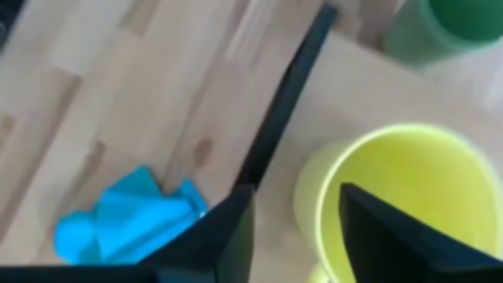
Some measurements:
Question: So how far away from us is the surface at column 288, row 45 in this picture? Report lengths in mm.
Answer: 380 millimetres

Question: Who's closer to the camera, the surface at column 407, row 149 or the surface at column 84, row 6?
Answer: The surface at column 407, row 149

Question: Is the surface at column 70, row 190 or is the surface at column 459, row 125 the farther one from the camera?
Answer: The surface at column 70, row 190

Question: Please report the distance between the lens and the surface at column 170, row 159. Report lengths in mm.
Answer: 373 millimetres

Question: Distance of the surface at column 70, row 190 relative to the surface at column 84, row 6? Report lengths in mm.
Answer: 209 millimetres

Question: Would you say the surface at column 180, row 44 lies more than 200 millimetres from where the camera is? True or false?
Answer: True

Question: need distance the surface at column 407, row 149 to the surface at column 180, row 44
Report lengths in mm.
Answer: 295 millimetres

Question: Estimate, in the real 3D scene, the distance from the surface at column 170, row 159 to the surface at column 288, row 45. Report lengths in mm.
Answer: 190 millimetres

